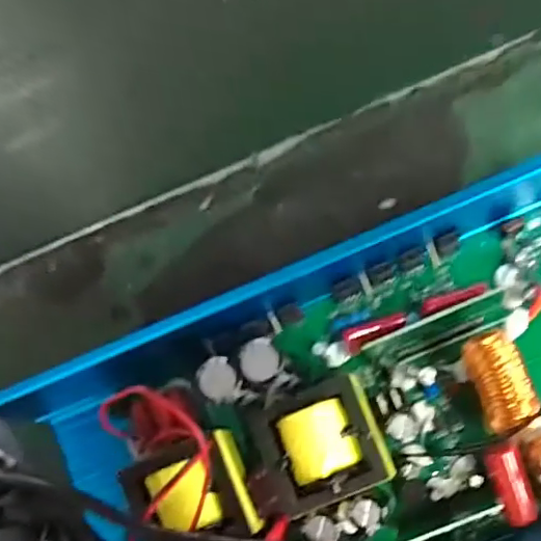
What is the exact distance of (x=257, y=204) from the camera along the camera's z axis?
30.8 centimetres

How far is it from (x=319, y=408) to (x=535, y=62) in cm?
19.5

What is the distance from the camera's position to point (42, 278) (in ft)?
1.07

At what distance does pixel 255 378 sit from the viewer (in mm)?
224

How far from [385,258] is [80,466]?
18.0cm

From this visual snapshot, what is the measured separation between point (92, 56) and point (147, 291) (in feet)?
3.23

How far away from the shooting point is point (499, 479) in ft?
0.67

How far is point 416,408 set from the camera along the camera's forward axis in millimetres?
239

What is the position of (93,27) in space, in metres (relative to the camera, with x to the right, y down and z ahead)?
(-0.260, -0.364, 1.162)

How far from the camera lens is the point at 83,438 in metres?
0.30

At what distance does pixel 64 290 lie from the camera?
0.32m

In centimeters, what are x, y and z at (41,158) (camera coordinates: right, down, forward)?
(-41.0, -18.0, 131.6)

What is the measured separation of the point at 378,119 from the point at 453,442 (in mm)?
164

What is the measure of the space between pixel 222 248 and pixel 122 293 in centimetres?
5.5

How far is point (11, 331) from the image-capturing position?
0.33 meters

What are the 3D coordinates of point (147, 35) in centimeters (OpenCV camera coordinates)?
(-18.6, -37.6, 121.3)

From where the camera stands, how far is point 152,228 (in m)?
0.33
